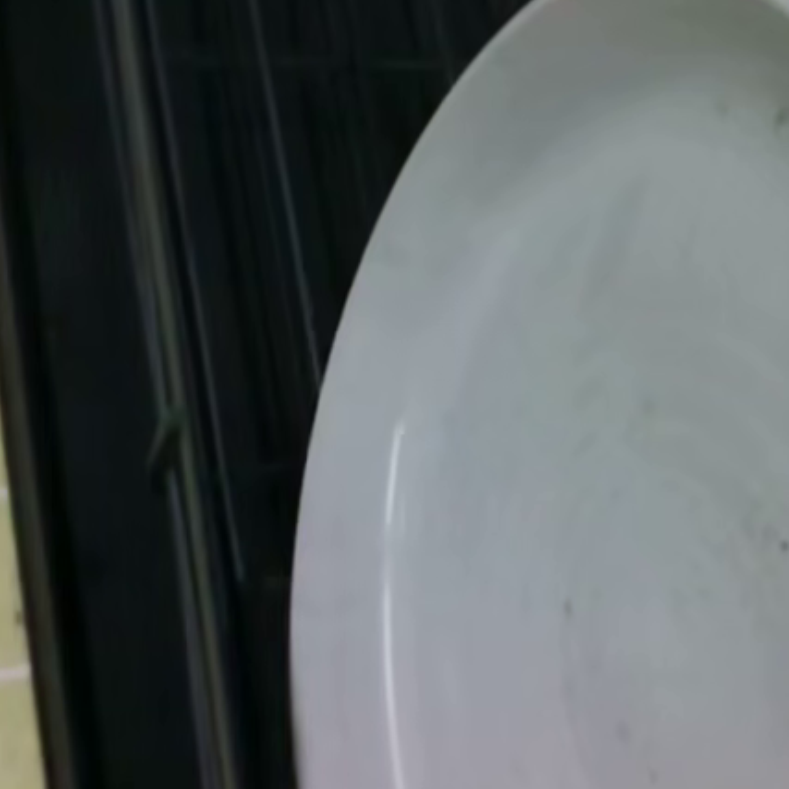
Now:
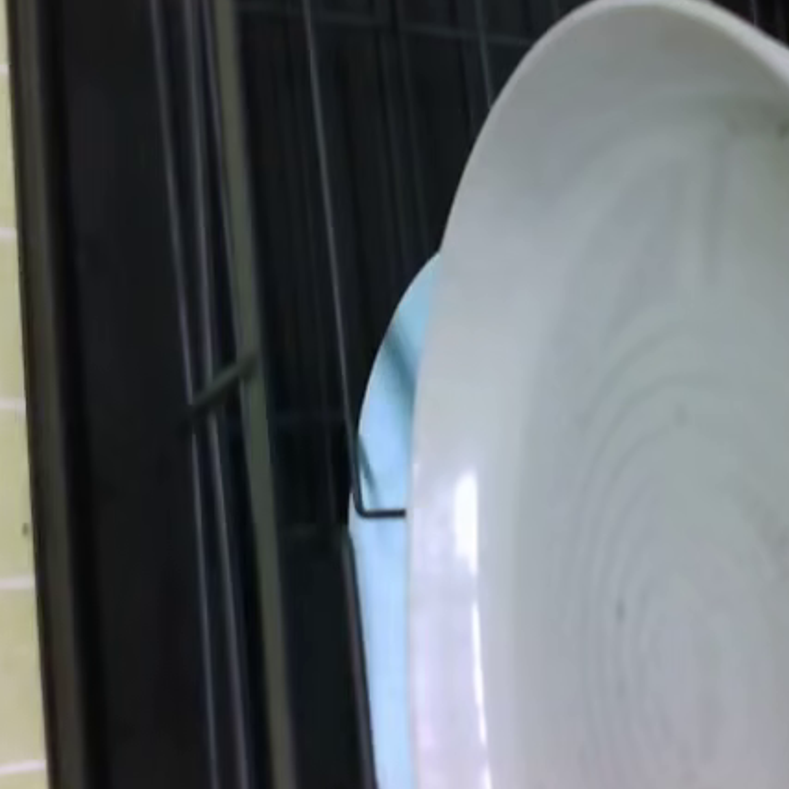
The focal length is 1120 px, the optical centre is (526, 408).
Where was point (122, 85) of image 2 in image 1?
[79, 158]
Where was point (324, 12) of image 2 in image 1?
[281, 59]
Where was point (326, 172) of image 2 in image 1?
[295, 221]
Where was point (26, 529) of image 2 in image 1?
[19, 616]
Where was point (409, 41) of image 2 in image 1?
[371, 79]
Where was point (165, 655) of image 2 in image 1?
[169, 732]
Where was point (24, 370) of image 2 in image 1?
[3, 455]
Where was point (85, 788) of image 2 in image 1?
out of view
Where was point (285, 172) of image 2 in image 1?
[254, 226]
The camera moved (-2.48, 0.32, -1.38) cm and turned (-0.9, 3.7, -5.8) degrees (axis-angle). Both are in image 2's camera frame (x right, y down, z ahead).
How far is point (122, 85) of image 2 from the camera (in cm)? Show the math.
In image 1: (79, 158)
Lens distortion: small
With the camera's turn undone = (79, 158) rotated by (0.9, -3.7, 5.8) degrees = (21, 83)
Disparity in x = 21 - 122 = -101 px
Pixels from centre = 21 - 526 = -505 px
Depth = (focal length · move right - pixels from centre · move ahead) / disparity = (1120 · (-2.48) - (-505) · (-1.38)) / (-101) = (-2777.6 - 696.9) / (-101) = -3474.5 / (-101) = 34.4 cm
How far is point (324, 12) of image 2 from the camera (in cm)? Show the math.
In image 1: (281, 59)
Lens distortion: small
With the camera's turn undone = (281, 59) rotated by (0.9, -3.7, 5.8) degrees = (241, 7)
Disparity in x = 241 - 324 = -83 px
Pixels from centre = 241 - 526 = -285 px
Depth = (focal length · move right - pixels from centre · move ahead) / disparity = (1120 · (-2.48) - (-285) · (-1.38)) / (-83) = (-2777.6 - 393.3) / (-83) = -3170.9 / (-83) = 38.2 cm
